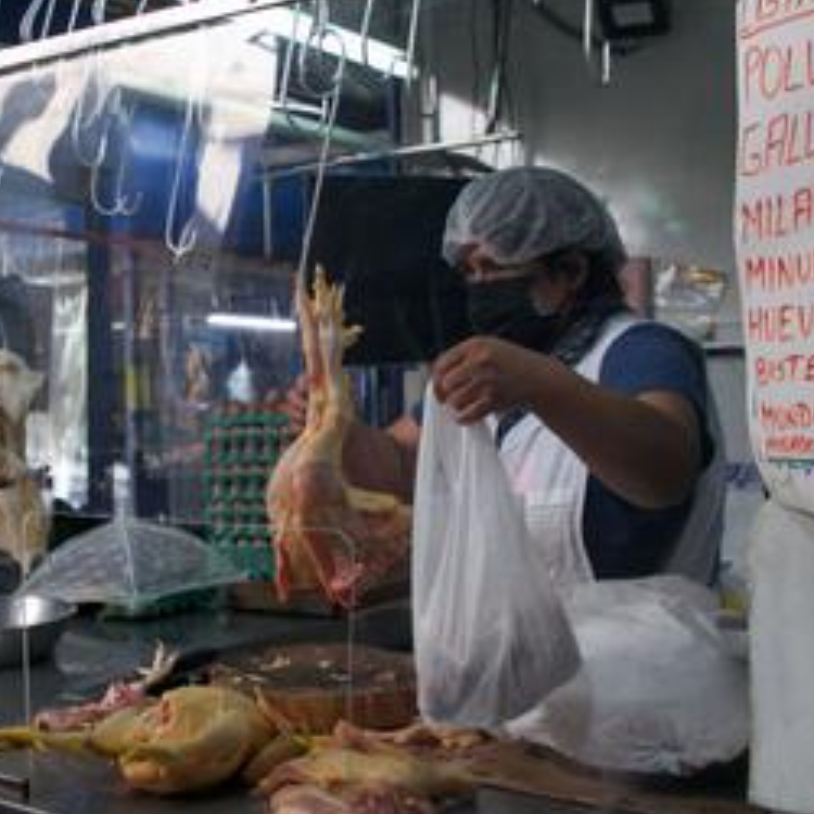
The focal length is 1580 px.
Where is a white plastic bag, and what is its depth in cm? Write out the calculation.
Pixel: (480, 587)
Endpoints: (431, 395), (503, 721)
Size in the image = sqrt((503 - 431)**2 + (721 - 395)**2) = 334 px
Actual size ~ 36.3 cm
Depth = focal length * actual size / size in the image = 1580 * 36.3 / 334 = 171.7 cm
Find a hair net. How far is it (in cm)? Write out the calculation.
Pixel: (529, 216)
Endpoints: (447, 213), (617, 226)
Size in the image = sqrt((617 - 447)**2 + (226 - 213)**2) = 170 px
Actual size ~ 22.0 cm
Depth = focal length * actual size / size in the image = 1580 * 22.0 / 170 = 204.5 cm
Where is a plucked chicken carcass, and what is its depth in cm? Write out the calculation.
Pixel: (317, 483)
Endpoints: (317, 268), (336, 603)
Size in the image = sqrt((336 - 317)**2 + (603 - 268)**2) = 336 px
Actual size ~ 41.9 cm
Depth = focal length * actual size / size in the image = 1580 * 41.9 / 336 = 197.0 cm
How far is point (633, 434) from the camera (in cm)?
186.2
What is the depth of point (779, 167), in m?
1.498
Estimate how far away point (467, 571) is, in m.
1.722
